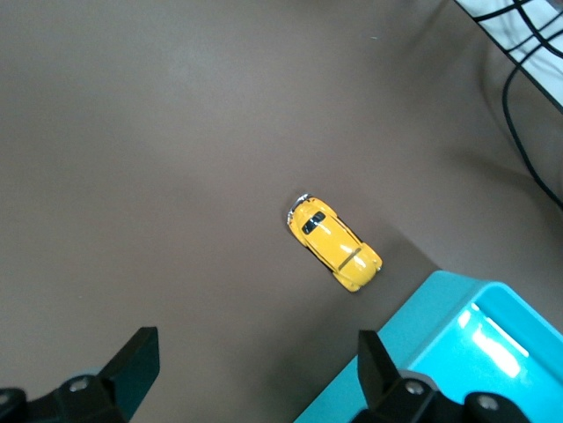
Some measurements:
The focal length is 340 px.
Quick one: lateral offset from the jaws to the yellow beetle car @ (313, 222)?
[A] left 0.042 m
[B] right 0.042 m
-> B
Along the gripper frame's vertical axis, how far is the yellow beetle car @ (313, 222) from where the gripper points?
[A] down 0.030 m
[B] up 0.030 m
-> B
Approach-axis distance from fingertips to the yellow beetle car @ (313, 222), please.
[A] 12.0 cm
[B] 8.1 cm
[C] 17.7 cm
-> C
